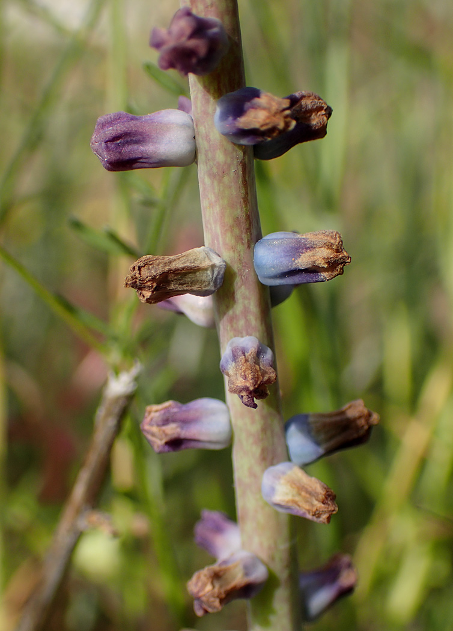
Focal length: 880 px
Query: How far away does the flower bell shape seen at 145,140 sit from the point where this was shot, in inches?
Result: 3.3 in.
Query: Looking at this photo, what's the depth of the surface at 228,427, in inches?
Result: 3.7 in.
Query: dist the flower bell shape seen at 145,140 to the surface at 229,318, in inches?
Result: 0.8 in.
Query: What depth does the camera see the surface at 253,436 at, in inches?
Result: 3.7 in.
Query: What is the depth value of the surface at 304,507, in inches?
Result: 3.5 in.
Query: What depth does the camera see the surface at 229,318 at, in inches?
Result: 3.5 in.
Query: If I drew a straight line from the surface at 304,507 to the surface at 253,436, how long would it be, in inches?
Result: 0.4 in.
